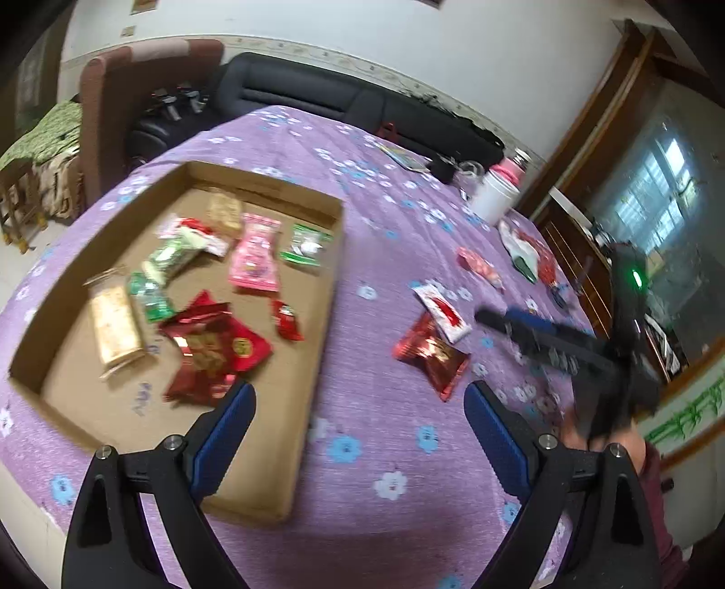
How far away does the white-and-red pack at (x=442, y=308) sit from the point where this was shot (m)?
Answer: It's about 0.300 meters away.
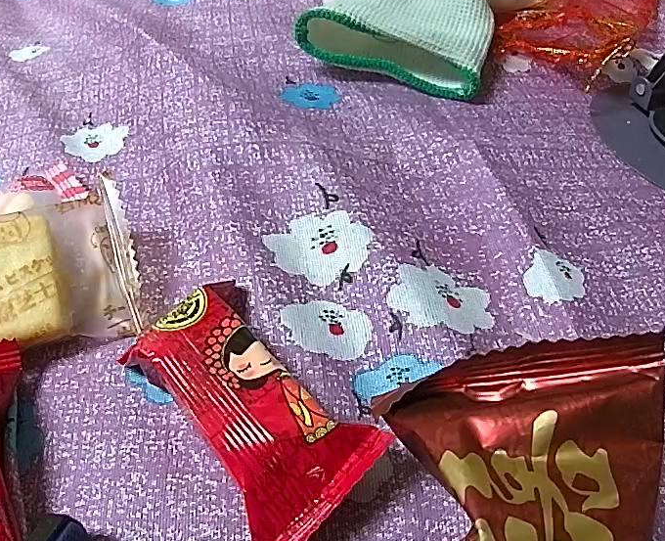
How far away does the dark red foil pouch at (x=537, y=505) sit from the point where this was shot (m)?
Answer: It's about 0.083 meters away.
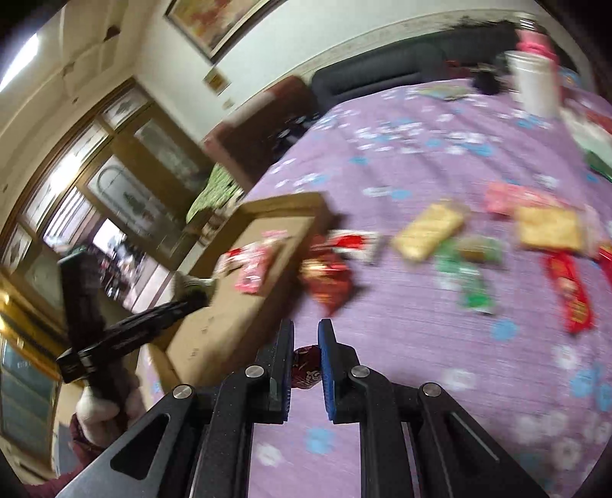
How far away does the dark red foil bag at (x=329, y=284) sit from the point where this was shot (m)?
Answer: It's about 0.211 meters away.
